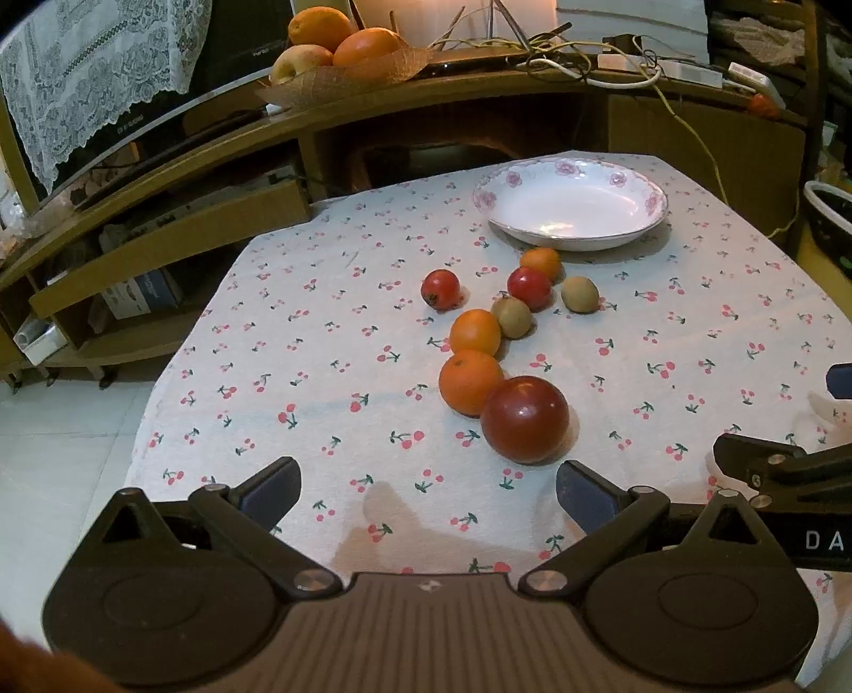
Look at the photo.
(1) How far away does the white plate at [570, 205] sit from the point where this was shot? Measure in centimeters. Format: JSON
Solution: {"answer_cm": 35.5}
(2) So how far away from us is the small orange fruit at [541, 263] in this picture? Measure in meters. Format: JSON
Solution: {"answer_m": 0.270}
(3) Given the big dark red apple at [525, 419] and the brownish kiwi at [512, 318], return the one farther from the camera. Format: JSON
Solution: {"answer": "brownish kiwi"}
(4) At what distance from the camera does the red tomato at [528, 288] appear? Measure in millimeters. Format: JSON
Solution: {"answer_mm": 253}
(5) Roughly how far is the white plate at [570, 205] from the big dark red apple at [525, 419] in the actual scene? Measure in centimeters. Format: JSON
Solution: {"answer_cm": 28.0}
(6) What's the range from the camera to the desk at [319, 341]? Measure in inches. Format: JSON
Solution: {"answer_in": 11.2}
